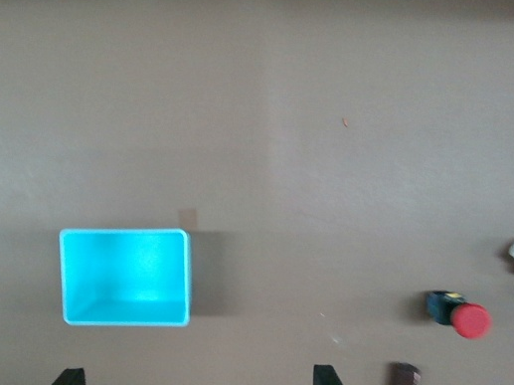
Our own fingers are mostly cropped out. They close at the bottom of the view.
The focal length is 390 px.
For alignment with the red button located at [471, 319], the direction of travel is right.
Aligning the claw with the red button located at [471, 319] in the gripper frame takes 0.276 meters to the right and 0.057 meters down.
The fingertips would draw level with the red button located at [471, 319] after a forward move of 0.246 meters.
